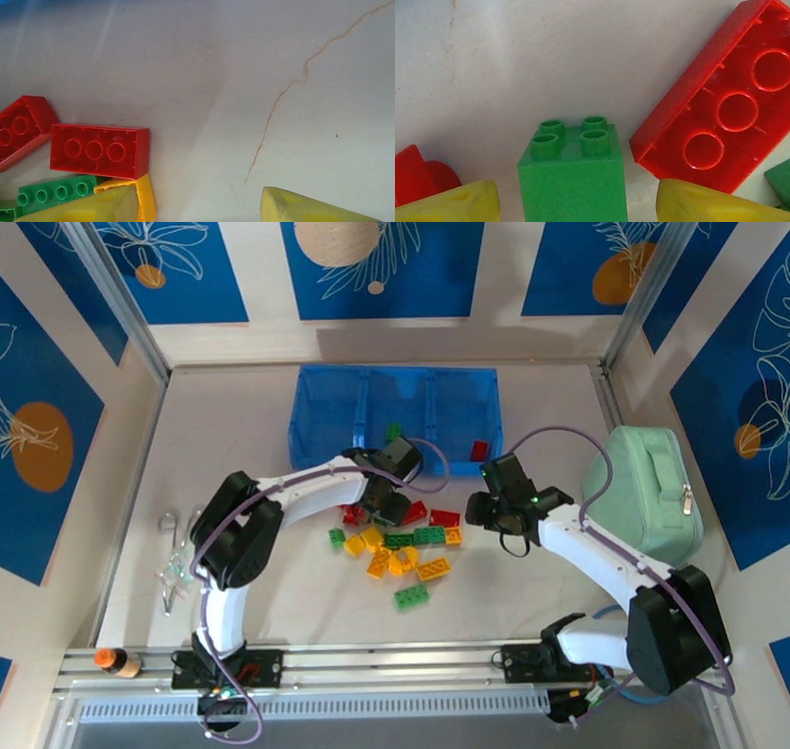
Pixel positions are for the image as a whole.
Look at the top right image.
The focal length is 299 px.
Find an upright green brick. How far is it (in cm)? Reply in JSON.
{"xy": [573, 187], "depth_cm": 8.4}
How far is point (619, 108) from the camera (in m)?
0.115
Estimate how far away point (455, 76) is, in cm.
11.7
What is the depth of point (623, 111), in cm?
11.5
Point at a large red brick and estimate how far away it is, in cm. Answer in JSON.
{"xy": [729, 119], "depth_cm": 9.4}
